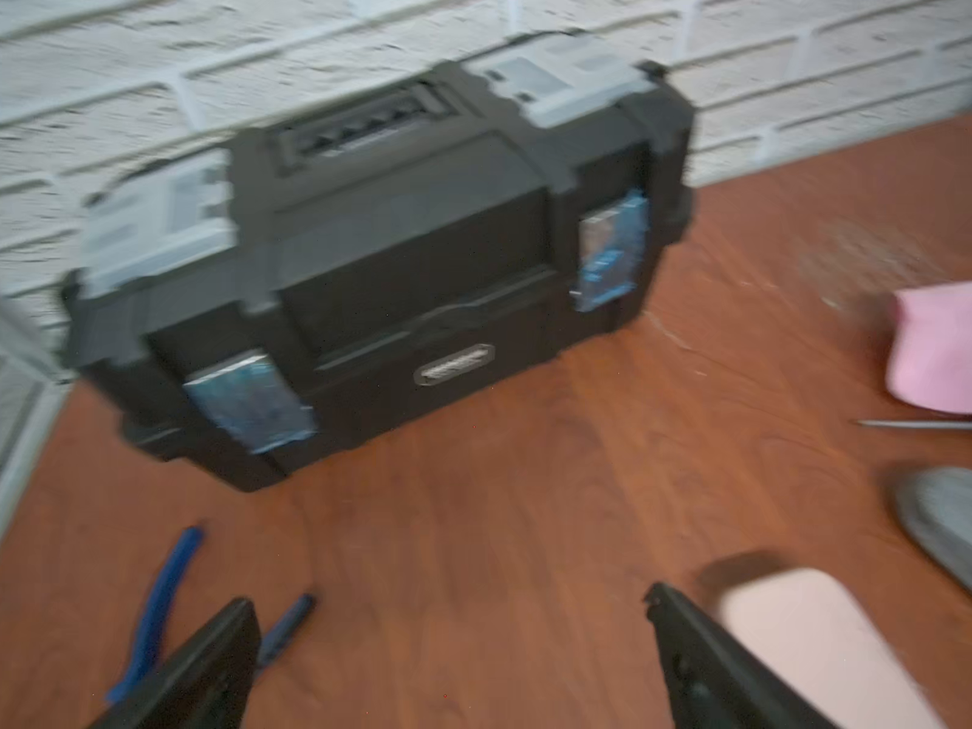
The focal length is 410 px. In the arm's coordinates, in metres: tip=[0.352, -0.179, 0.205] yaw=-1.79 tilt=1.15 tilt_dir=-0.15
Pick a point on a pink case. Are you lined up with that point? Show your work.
Pink case: pixel (819, 650)
Spot straight below the gripper: (508, 670)
Error right in the image ~ 0.169 m
Error up in the image ~ 0.006 m
Image right, in the arm's axes = (cos(yaw), sin(yaw)) = (cos(-1.79), sin(-1.79)) = (-0.217, -0.976)
Image up, in the arm's axes = (-sin(yaw), cos(yaw)) = (0.976, -0.217)
Move = error right * image right + error up * image up = 0.169 * (-0.217, -0.976) + 0.006 * (0.976, -0.217) = (-0.031, -0.166) m
Goal = tip + move = (0.352, -0.179) + (-0.031, -0.166) = (0.321, -0.345) m
Distance to move = sqrt((-0.031)**2 + (-0.166)**2) = 0.169 m
Lined up (within 0.02 m)? 0.169 >= 0.02, so no
